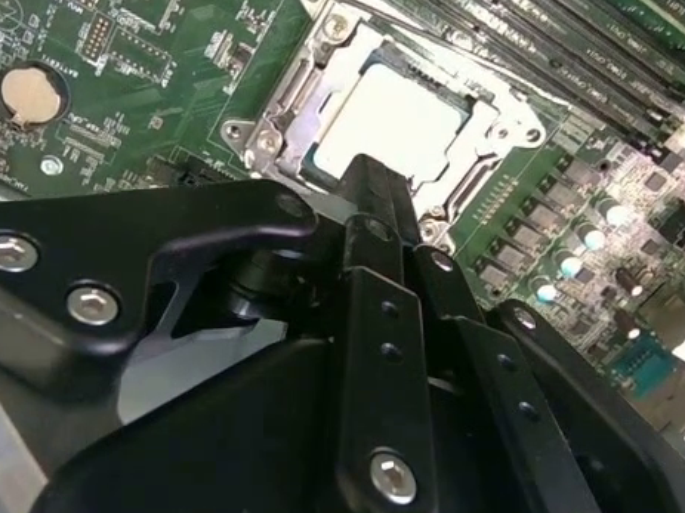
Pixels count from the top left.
Checking: how far is the cpu at (397, 117) from my camera right now?
=> 0.203 metres
how much further is the surface at (230, 136) than the surface at (670, 493) from the cam
=> 0.127 metres
Give me the depth of the surface at (252, 42).
=> 0.197 metres
